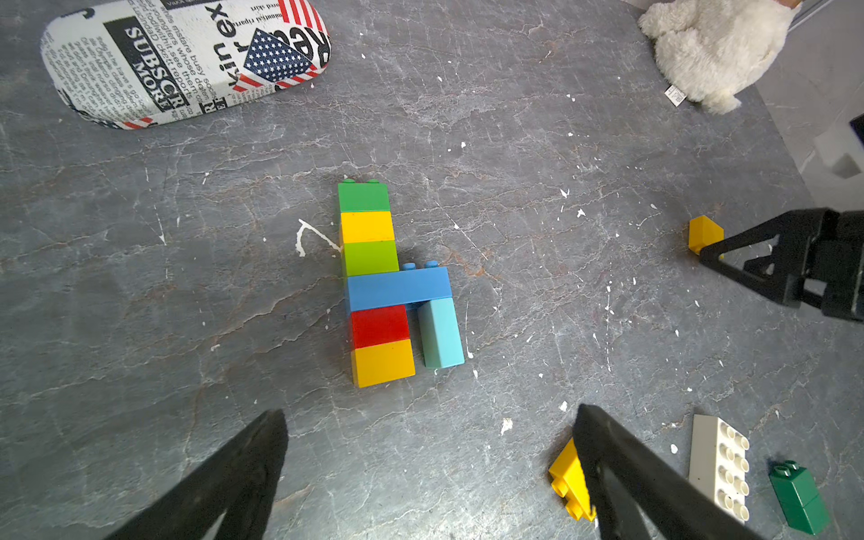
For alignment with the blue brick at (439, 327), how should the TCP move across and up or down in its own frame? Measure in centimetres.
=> right: 0.5 / down: 3.0
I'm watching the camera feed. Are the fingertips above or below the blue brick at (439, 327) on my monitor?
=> below
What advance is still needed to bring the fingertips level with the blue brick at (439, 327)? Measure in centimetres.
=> 8.4
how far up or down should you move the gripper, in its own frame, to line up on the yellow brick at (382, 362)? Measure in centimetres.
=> down: 3.6
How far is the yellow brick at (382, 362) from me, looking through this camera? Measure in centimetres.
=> 16.7
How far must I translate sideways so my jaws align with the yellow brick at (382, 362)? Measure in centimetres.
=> left: 2.7
